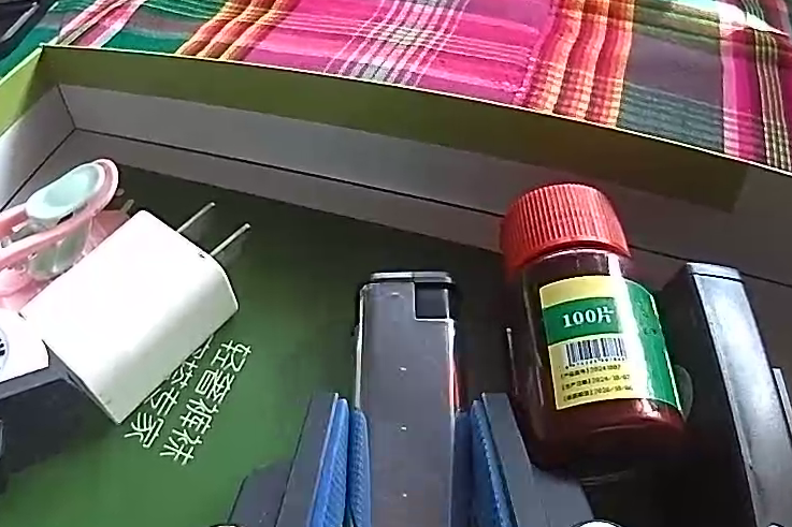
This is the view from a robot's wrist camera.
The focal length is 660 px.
- The plaid cloth seen at 487,15 is the goal; which way does the brown bottle move relative to the camera: farther or closer? Format: JSON
- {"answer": "farther"}
- Which vertical direction in the image is the plaid cloth seen at 487,15 from the brown bottle? Answer up or down. Format: JSON
- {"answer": "up"}
- At a 7 centimetres opening, is the brown bottle too wide for the gripper fingers? Format: JSON
- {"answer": false}
